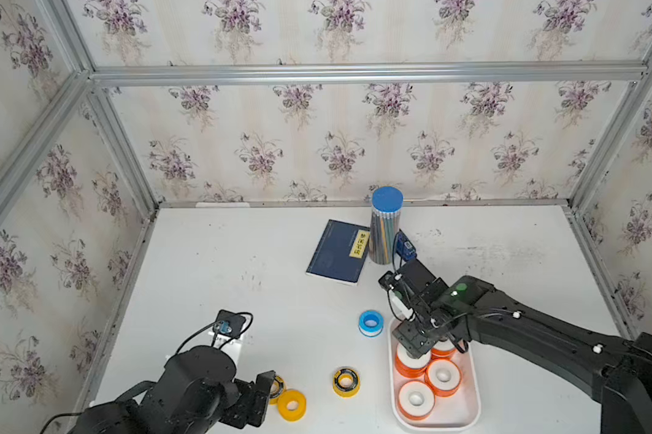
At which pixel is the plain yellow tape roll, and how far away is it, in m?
(291, 404), 0.883 m
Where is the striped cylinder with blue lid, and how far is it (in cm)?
(387, 201), 97.3 cm
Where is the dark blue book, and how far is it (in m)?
(340, 255), 1.107 m
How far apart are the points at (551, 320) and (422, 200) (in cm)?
76.9
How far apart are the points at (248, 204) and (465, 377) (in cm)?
73.1
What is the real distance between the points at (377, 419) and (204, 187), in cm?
76.4
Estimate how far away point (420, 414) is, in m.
0.847
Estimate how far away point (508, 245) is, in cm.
114.5
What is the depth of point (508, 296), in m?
0.595
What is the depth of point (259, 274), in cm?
108.9
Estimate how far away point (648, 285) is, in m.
1.032
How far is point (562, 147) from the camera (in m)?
1.156
